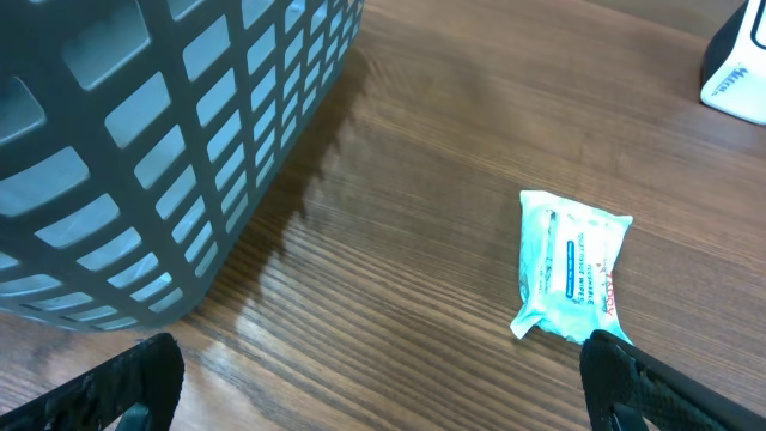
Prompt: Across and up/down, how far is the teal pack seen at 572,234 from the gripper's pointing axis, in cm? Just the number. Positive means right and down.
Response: [13.6, 6.2]

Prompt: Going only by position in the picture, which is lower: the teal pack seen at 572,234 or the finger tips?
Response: the finger tips

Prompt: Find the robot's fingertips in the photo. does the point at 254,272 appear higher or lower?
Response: higher

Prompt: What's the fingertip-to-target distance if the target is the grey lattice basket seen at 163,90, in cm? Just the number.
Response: 10.8

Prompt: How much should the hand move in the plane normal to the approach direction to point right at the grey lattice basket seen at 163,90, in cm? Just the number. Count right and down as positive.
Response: [-7.2, -5.4]

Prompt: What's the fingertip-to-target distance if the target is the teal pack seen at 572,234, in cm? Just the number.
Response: 22.9

